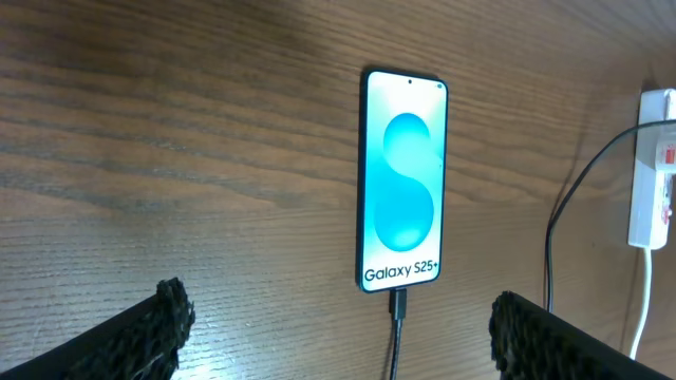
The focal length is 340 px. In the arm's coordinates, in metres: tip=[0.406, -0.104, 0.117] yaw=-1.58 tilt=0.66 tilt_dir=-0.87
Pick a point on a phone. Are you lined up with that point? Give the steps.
Phone: pixel (405, 98)
Where the gripper would land if lowered straight down: (231, 237)
Offset right in the picture ~ 0.119 m
Offset up in the picture ~ 0.093 m
Picture right, in the arm's axes = (cos(yaw), sin(yaw)) = (cos(-1.58), sin(-1.58)) = (-0.009, -1.000)
Picture up, in the arm's axes = (-sin(yaw), cos(yaw)) = (1.000, -0.009)
Move = offset right * picture right + offset up * picture up = 0.119 * (-0.009, -1.000) + 0.093 * (1.000, -0.009) = (0.092, -0.120) m
Goal = tip + move = (0.406, -0.104) + (0.092, -0.120) = (0.498, -0.224) m
Length of the move = sqrt(0.092**2 + (-0.120)**2) = 0.151 m
Lined up (within 0.02 m)? 0.151 >= 0.02, so no
